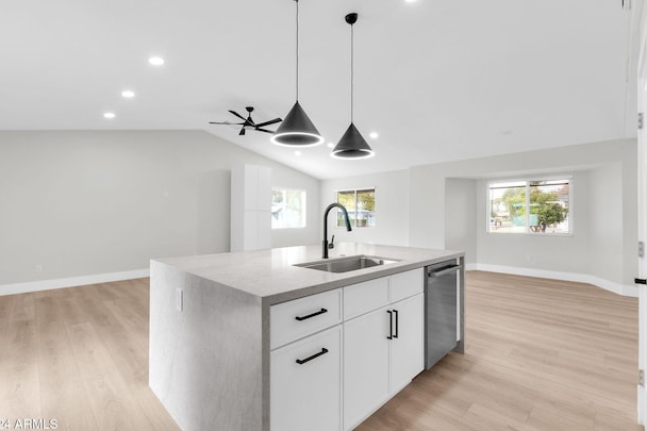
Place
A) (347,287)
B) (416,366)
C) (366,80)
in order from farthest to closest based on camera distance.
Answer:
1. (366,80)
2. (416,366)
3. (347,287)

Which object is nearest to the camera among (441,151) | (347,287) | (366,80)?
(347,287)

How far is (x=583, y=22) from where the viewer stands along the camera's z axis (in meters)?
2.58

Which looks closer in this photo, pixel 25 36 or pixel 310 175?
pixel 25 36

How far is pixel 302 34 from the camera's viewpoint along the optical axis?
2.85 meters

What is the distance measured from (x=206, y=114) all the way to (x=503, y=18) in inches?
175

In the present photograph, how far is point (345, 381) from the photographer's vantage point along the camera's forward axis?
150cm

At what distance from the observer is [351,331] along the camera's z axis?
154 cm

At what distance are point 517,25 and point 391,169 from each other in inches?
195

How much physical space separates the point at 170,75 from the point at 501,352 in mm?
4437

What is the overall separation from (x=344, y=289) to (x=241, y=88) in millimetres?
3611

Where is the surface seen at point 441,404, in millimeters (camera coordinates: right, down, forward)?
(720, 1163, 1904)

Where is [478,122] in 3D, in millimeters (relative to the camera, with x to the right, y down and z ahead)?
(2275, -1362, 4598)

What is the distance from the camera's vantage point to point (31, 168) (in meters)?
4.81

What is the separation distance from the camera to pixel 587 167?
5.17 m

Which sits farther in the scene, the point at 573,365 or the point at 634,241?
the point at 634,241

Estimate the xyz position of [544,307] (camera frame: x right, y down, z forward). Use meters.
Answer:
(2.84, 1.18, 4.01)

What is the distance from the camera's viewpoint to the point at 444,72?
11.5ft

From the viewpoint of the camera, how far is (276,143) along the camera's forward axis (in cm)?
236

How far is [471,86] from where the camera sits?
3.71 meters

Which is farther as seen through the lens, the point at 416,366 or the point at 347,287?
the point at 416,366

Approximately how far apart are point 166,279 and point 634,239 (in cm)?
597

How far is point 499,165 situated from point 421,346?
468 cm
